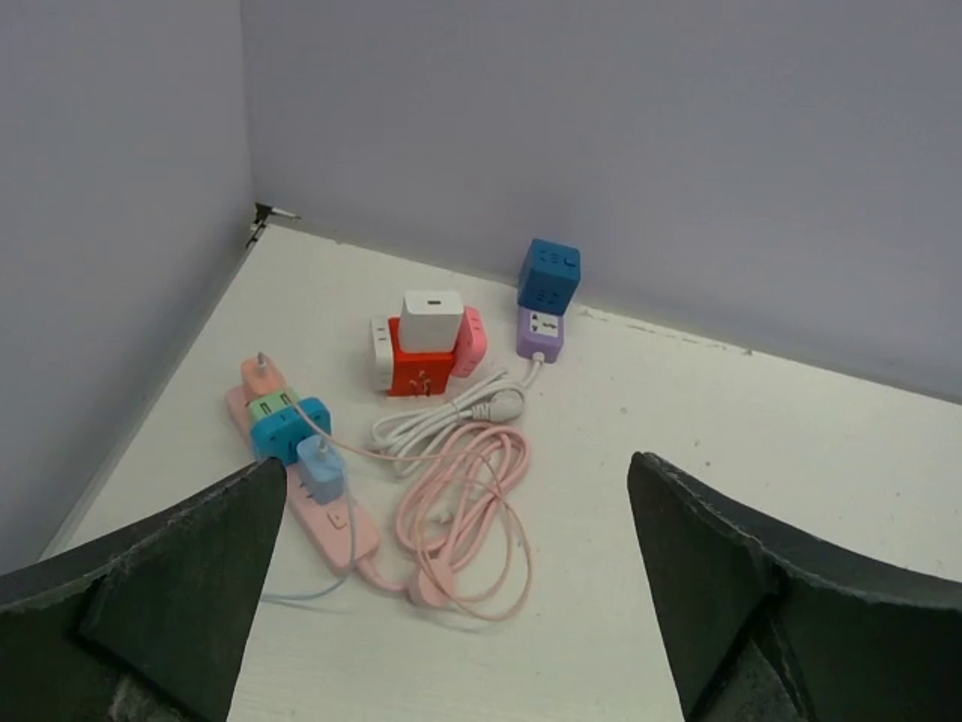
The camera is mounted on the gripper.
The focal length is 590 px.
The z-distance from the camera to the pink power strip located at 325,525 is 48.0 cm.
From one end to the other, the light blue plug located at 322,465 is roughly 5.7 cm.
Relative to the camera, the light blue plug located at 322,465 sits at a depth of 46.5 cm.
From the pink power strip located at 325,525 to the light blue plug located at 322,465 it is 5.4 cm.
